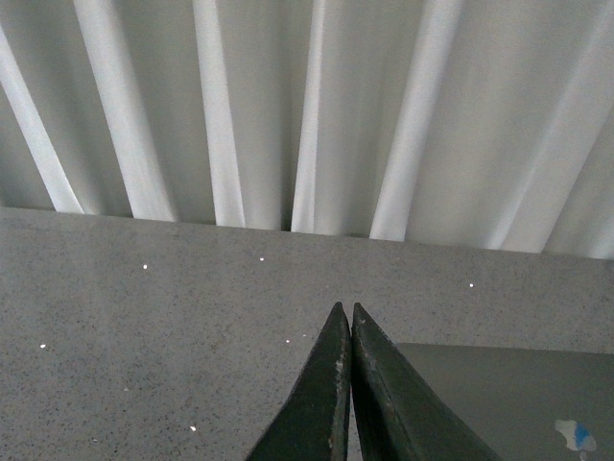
range delta the spot at pixel column 598, row 326 minus the spot at pixel column 122, row 376 ... 9.7 cm
the spot at pixel column 324, row 170 z distance from camera ... 55.4 cm
closer to viewer the spot at pixel column 482, row 324 vs the spot at pixel column 485, row 175 ... The spot at pixel column 482, row 324
Euclidean the spot at pixel column 485, row 175–the spot at pixel column 567, row 359 ... 28.5 cm
closer to viewer the spot at pixel column 228, row 144 vs the spot at pixel column 567, row 359 ... The spot at pixel column 567, row 359
distance the spot at pixel column 598, row 326 to the spot at pixel column 324, row 170 ... 41.3 cm
Euclidean the spot at pixel column 482, row 324–the spot at pixel column 122, row 376 ... 42.2 cm
